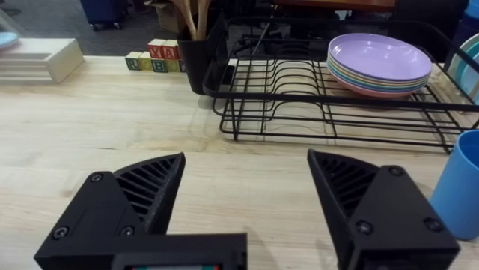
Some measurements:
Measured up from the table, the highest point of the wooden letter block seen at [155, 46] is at 60 millimetres.
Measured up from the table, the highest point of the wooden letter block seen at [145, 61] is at 31 millimetres.
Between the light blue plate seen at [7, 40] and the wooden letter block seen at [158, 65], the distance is 318 millimetres.
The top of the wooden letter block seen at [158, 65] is 22 millimetres above the table.
